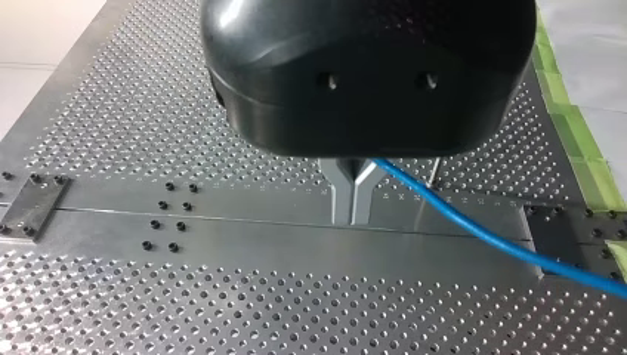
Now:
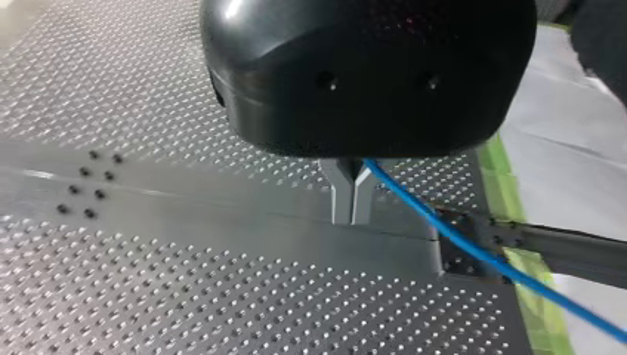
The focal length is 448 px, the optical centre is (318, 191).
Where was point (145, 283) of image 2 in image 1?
[237, 314]
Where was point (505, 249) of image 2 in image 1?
[608, 242]
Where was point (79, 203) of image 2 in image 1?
[162, 238]
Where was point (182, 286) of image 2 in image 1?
[273, 314]
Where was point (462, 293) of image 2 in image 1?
[567, 296]
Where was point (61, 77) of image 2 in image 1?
[130, 111]
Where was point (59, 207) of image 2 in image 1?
[145, 244]
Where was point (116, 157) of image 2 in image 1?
[192, 187]
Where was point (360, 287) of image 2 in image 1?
[454, 300]
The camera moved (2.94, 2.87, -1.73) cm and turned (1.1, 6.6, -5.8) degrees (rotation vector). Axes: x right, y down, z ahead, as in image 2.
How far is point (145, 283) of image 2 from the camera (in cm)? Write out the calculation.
In image 1: (237, 314)
Lens distortion: small
Without the rotation = (237, 314) rotated by (-1.1, -6.6, 5.8) degrees = (169, 315)
Parallax in y = 315 − 283 = 32 px
Pixels from centre = 315 − 191 = 124 px
Depth = (focal length × move down − pixels from centre × move ahead) ÷ parallax = (448 × 2.87 − 124 × (-1.73)) ÷ 32 = (1285.76 − (-214.52)) ÷ 32 = 1500.28 ÷ 32 = 46.9 cm
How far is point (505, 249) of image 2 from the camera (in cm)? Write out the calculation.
In image 1: (608, 242)
Lens distortion: small
Without the rotation = (608, 242) rotated by (-1.1, -6.6, 5.8) degrees = (534, 272)
Parallax in x = 534 − 505 = 29 px
Pixels from centre = 534 − 318 = 216 px
Depth = (focal length × move right − pixels from centre × move ahead) ÷ parallax = (448 × 2.94 − 216 × (-1.73)) ÷ 29 = (1317.12 − (-373.68)) ÷ 29 = 1690.8 ÷ 29 = 58.3 cm
